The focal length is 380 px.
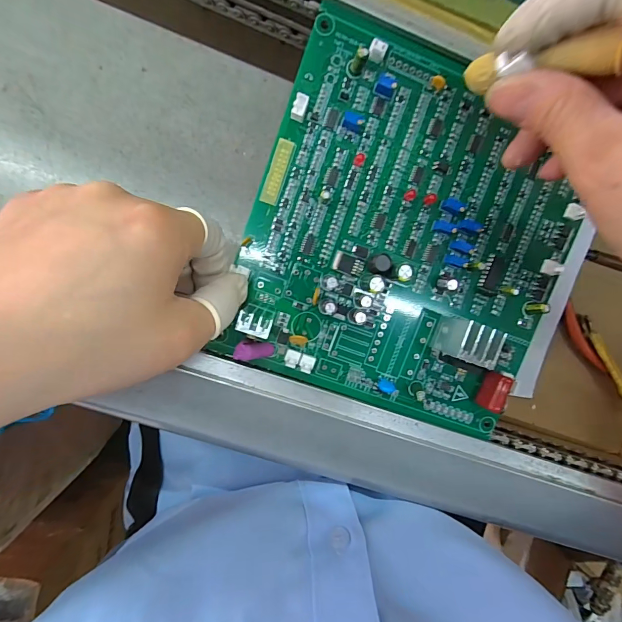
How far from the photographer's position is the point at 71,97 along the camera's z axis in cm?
29.6

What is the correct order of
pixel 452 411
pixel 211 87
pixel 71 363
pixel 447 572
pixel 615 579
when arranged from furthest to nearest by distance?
pixel 615 579
pixel 211 87
pixel 452 411
pixel 447 572
pixel 71 363

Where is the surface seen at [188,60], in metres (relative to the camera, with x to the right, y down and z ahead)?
(-0.090, -0.185, 0.296)

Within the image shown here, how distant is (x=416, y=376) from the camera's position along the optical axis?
0.223 meters

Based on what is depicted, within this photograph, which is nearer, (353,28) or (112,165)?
(353,28)

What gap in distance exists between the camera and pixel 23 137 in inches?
11.63

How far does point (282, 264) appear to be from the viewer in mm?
213

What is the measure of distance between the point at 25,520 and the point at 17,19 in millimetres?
689

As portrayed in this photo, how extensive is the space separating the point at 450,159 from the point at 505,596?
0.727ft

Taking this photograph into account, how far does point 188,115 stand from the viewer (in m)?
0.300

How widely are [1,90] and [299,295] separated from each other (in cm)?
27.6

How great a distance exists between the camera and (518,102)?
14.6 centimetres

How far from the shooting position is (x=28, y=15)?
289mm

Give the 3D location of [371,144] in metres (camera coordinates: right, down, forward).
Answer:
(0.033, -0.089, 0.209)

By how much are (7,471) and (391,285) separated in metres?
0.597

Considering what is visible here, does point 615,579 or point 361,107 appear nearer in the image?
point 361,107

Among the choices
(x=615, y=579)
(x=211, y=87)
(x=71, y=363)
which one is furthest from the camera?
(x=615, y=579)

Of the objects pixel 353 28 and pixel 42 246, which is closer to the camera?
pixel 42 246

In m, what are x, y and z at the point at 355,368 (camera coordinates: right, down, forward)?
(0.026, 0.033, 0.221)

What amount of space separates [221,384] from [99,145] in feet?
0.711

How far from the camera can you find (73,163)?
299mm

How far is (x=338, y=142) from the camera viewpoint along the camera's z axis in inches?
8.19

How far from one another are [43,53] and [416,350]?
33.8cm
